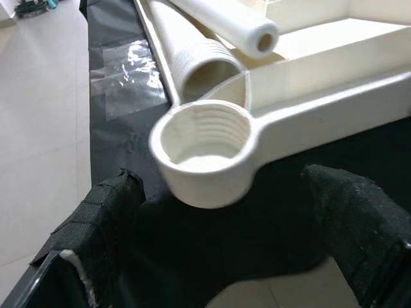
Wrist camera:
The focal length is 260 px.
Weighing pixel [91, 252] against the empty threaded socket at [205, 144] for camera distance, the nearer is pixel [91, 252].
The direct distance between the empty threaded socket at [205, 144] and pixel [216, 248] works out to 8 cm.
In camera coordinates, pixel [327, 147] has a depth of 18 cm.
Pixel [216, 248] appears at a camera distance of 19 cm.
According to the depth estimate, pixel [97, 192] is 8 cm from the camera.
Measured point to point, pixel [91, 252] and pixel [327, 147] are 17 cm apart.
